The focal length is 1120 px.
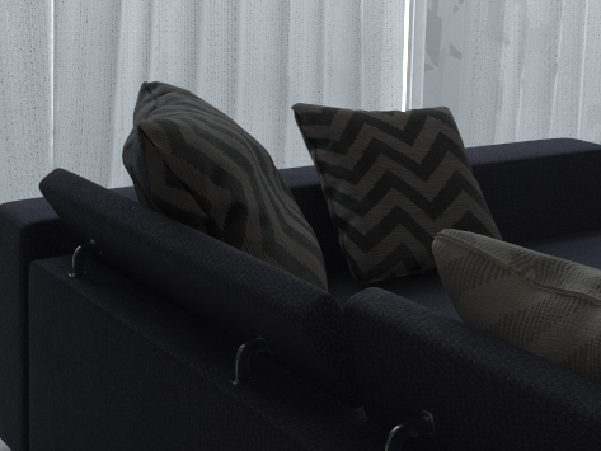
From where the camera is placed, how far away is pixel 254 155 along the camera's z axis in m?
1.92

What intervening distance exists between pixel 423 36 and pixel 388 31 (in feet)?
0.75

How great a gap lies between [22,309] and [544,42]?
6.87 ft

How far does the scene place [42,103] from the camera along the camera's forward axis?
2676 millimetres

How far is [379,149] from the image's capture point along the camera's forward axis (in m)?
2.37

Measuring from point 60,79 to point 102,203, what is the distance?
977 mm

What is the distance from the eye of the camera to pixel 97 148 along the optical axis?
9.11ft

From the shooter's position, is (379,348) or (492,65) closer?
(379,348)

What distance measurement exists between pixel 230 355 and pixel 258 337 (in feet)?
0.32

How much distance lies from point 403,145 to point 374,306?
111cm

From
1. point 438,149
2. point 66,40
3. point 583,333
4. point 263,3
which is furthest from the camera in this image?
point 263,3

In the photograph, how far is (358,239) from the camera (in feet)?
7.48

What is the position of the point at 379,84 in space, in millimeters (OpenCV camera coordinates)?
(231, -412, 3288)

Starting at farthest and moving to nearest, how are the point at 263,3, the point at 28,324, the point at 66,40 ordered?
the point at 263,3 > the point at 66,40 > the point at 28,324

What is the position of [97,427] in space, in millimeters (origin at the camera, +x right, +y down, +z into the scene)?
(-328, 322, 1839)

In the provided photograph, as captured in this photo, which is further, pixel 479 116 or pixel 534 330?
pixel 479 116

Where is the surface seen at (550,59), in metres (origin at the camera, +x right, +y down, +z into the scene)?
(0.79, -0.52, 3.56)

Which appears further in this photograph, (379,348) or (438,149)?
(438,149)

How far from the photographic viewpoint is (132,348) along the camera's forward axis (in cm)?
170

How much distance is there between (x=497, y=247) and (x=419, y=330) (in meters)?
0.13

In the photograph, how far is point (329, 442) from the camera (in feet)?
4.45

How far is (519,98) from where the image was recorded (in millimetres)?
3529

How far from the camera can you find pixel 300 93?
3.15 meters
